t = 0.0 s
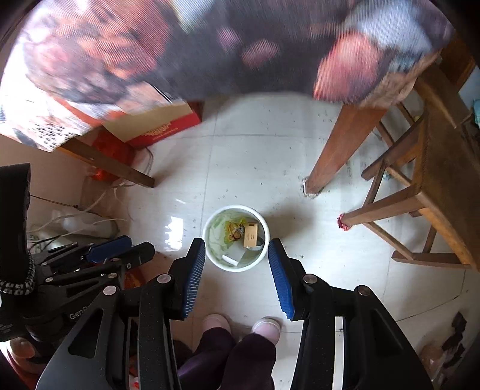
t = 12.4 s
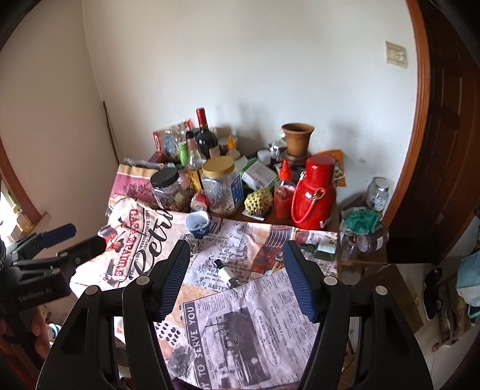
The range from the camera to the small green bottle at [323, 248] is 376 mm.
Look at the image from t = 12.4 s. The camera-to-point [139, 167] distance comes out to 683 mm.
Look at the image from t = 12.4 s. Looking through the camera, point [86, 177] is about 812 mm away.
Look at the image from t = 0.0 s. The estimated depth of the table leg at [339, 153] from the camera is 290 mm.
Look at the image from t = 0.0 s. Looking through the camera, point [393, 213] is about 276 mm away.
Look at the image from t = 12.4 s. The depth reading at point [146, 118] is 794 mm.
